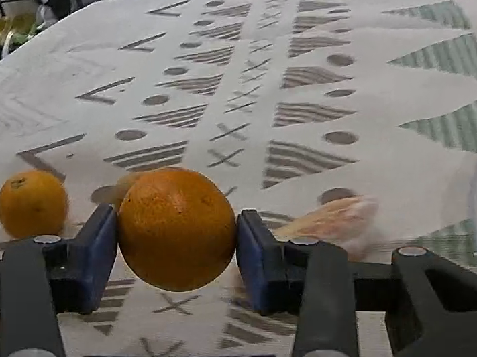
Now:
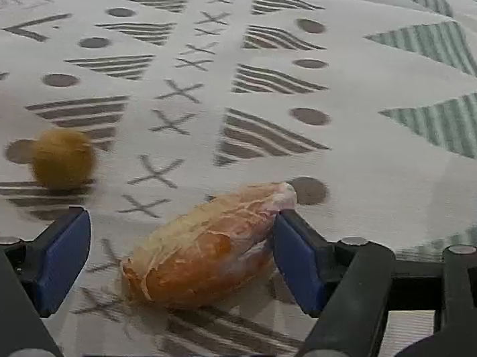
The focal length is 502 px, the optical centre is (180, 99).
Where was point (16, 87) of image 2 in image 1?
[93, 144]
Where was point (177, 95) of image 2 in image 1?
[227, 135]
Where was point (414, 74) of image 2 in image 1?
[432, 88]
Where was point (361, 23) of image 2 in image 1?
[385, 49]
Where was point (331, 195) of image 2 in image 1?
[358, 200]
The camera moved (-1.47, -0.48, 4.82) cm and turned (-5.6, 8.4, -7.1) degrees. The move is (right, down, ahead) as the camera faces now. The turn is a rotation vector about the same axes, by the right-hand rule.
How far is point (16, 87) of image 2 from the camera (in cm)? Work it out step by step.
Match in image 1: (93, 144)
Lens distortion: too large to triangulate
Estimated depth ≈ 25.0 cm
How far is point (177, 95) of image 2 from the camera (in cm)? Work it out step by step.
Match in image 1: (227, 135)
Lens distortion: small
With the camera's turn undone = (227, 135) rotated by (5.6, -8.4, 7.1) degrees = (152, 87)
Parallax in x = 152 − 177 = -25 px
Pixels from centre = 152 − 180 = -28 px
Depth = (focal length × move right − pixels from centre × move ahead) / parallax = (502 × (-1.47) − (-28) × 4.82) / (-25) = (-737.94 − (-134.96)) / (-25) = -602.98 / (-25) = 24.1 cm
